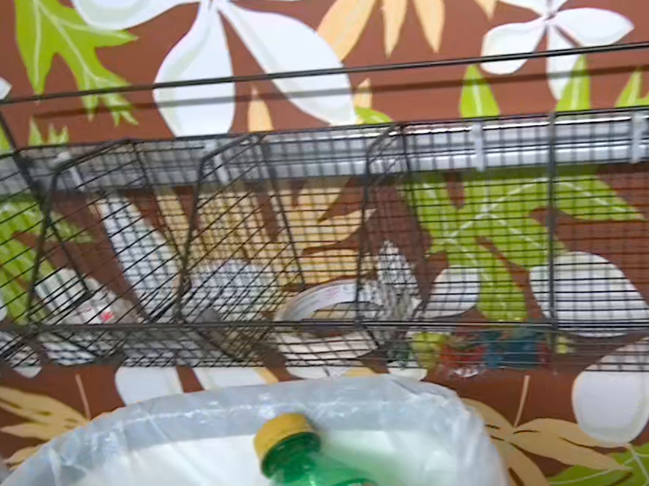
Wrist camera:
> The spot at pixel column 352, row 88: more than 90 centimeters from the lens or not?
no
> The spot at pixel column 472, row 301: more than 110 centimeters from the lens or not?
no
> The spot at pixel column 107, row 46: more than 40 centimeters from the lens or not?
yes
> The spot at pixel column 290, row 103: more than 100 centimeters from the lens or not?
no
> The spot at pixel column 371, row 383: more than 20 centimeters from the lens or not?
yes
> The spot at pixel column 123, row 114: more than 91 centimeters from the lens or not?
no
